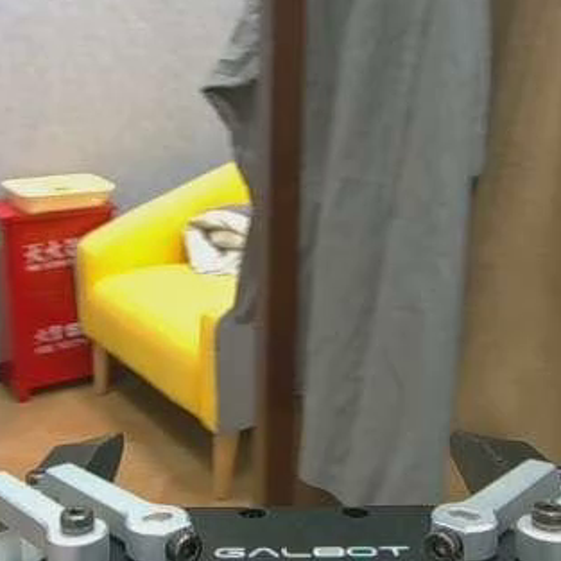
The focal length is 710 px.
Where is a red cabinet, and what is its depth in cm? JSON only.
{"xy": [49, 291], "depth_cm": 213.5}
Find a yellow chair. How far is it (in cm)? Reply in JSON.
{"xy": [156, 303], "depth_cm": 185.9}
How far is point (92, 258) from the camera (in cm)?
207.1
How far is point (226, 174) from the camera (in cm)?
221.9
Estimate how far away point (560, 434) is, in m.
0.48
